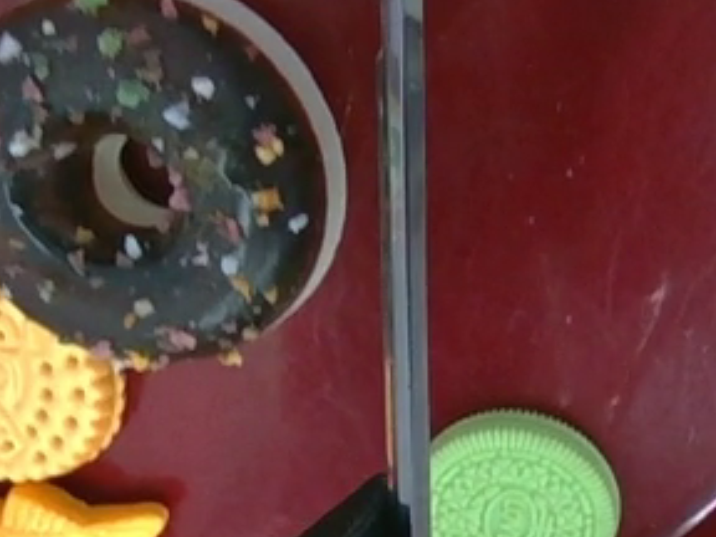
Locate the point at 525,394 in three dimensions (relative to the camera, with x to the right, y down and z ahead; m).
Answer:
(0.034, 0.026, 0.217)

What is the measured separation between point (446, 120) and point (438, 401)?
0.058m

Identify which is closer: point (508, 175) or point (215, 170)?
point (215, 170)

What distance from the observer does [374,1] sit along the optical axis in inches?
7.93

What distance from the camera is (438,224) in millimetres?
211

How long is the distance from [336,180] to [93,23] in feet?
0.148

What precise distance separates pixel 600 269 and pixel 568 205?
0.047ft

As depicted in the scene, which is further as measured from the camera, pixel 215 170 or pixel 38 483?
pixel 38 483

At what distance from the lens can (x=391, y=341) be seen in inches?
8.56

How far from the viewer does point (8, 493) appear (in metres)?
0.240

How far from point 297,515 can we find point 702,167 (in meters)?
0.115

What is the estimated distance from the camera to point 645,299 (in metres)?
0.205

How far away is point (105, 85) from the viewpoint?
0.604 ft

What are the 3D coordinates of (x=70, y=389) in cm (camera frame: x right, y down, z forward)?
(-5.5, 2.4, 22.8)

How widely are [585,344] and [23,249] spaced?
0.103 m

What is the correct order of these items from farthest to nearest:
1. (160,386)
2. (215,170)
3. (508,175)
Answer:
(160,386) → (508,175) → (215,170)

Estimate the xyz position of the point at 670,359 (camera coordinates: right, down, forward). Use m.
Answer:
(0.062, 0.018, 0.207)

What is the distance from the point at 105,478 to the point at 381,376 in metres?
0.069

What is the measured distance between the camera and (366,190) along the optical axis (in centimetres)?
21.3

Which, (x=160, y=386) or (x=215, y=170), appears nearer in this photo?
(x=215, y=170)

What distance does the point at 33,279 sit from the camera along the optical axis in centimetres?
19.9

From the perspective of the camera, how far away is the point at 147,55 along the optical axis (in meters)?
0.181

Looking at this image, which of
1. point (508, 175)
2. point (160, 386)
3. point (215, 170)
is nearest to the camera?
point (215, 170)
